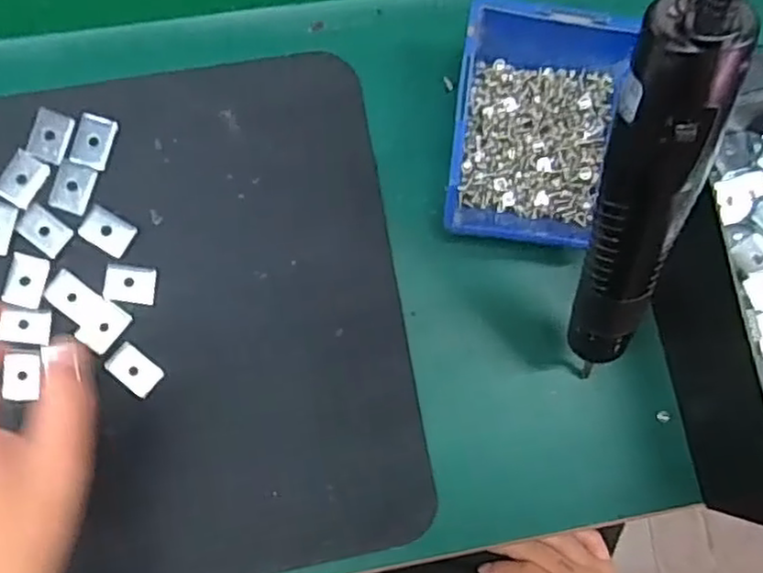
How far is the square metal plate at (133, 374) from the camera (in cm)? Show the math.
Edge pixels: (114, 353), (154, 387)
Real size ≈ 3.1 cm
Size in pixels = √((154 − 114)² + (387 − 353)²) = 52 px
Focal length ≈ 670 px
Distance from the camera = focal length × real size / size in pixels = 670 × 3.1 / 52 = 39.9 cm
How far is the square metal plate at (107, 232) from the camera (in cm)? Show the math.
Edge pixels: (85, 217), (129, 246)
Real size ≈ 3.1 cm
Size in pixels = √((129 − 85)² + (246 − 217)²) = 53 px
Distance from the camera = focal length × real size / size in pixels = 670 × 3.1 / 53 = 39.2 cm
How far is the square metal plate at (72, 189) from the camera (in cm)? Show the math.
Edge pixels: (80, 165), (64, 212)
Real size ≈ 2.9 cm
Size in pixels = √((80 − 64)² + (212 − 165)²) = 50 px
Distance from the camera = focal length × real size / size in pixels = 670 × 2.9 / 50 = 38.9 cm
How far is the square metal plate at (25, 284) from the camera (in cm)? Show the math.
Edge pixels: (33, 255), (18, 307)
Real size ≈ 3.1 cm
Size in pixels = √((33 − 18)² + (307 − 255)²) = 54 px
Distance from the camera = focal length × real size / size in pixels = 670 × 3.1 / 54 = 38.5 cm
